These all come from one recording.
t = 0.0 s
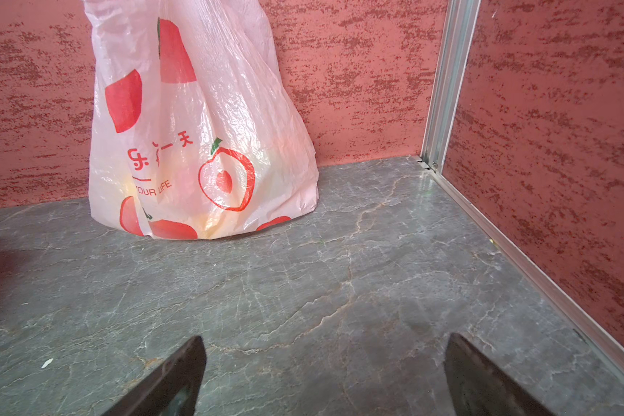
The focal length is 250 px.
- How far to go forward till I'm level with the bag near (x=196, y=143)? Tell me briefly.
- Still 7.1 inches.
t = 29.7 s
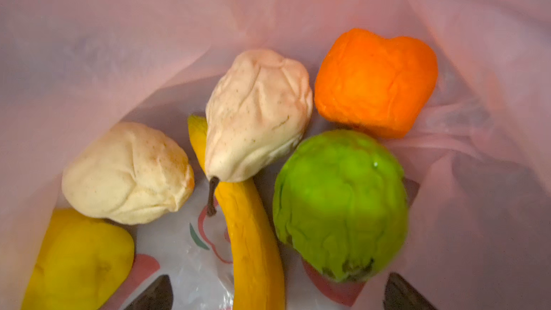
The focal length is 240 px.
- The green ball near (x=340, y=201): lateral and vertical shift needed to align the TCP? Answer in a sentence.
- Translate 1.1 inches right and 1.0 inches up.
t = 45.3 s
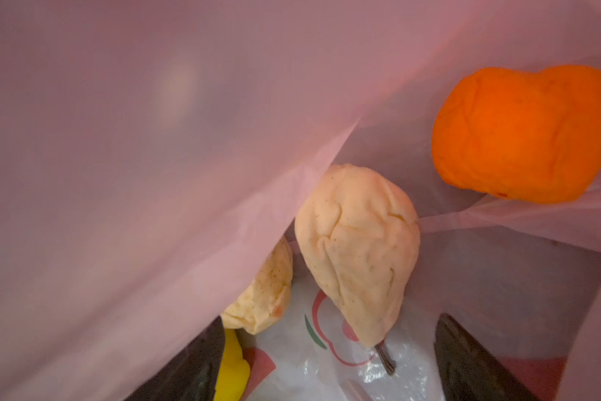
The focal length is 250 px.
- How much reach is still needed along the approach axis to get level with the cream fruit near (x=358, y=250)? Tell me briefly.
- 1.1 inches along the approach axis.
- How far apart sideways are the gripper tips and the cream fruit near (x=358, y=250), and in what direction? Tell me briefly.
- About 0.6 inches right, I think.
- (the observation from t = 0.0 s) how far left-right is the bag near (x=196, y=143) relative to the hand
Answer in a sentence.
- I'd say 4.7 inches left.
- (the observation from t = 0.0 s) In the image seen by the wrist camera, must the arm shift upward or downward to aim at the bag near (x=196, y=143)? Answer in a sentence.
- The gripper should go up.
